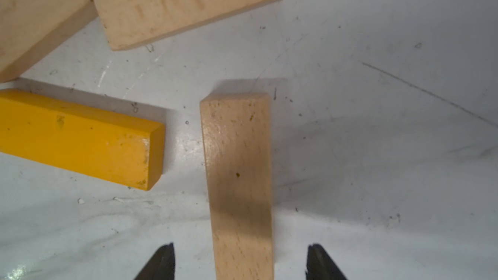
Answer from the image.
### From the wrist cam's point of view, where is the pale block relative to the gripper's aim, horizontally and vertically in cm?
0.2 to the left, then 1.2 up

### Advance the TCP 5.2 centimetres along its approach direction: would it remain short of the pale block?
no

